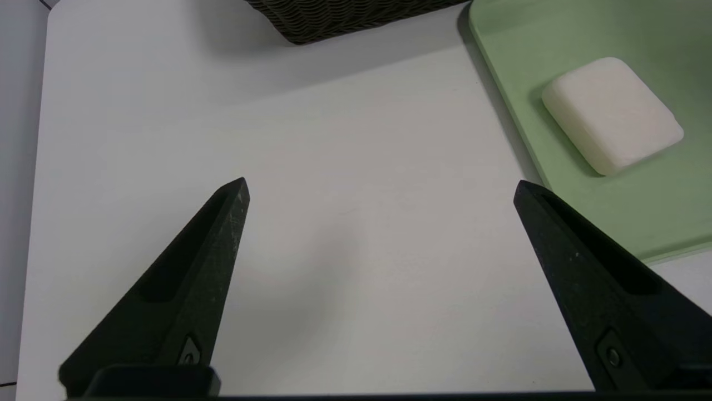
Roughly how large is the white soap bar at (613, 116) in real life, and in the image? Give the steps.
Real size ~ 8.2 cm
Edge pixels: (578, 68), (644, 157)
Size in pixels = sqrt((644 - 578)**2 + (157 - 68)**2) = 111 px
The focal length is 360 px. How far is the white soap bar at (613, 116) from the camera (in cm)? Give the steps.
Depth = focal length * real size / size in pixels = 360 * 8.2 / 111 = 26.6 cm
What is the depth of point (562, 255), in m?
0.095
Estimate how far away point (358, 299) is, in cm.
26.3
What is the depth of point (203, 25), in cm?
37.6
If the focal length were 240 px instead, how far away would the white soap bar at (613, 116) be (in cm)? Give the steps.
Depth = focal length * real size / size in pixels = 240 * 8.2 / 111 = 17.7 cm
